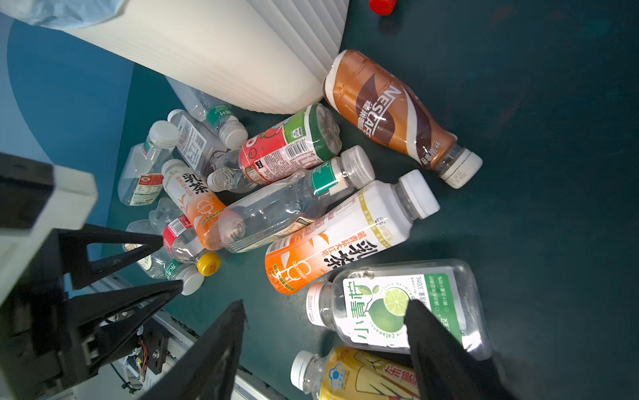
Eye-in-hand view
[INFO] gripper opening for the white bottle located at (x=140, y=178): 2.5 inches
